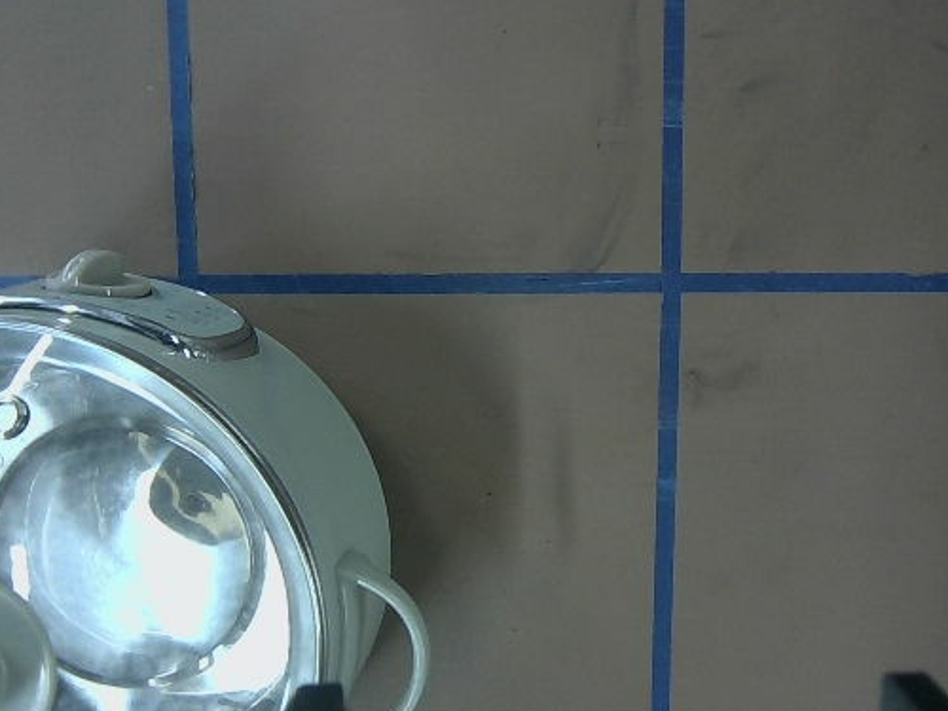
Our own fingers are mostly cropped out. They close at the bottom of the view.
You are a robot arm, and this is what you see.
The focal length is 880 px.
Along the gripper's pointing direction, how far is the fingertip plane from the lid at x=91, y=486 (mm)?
202

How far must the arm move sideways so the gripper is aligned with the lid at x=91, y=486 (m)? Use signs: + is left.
0.198

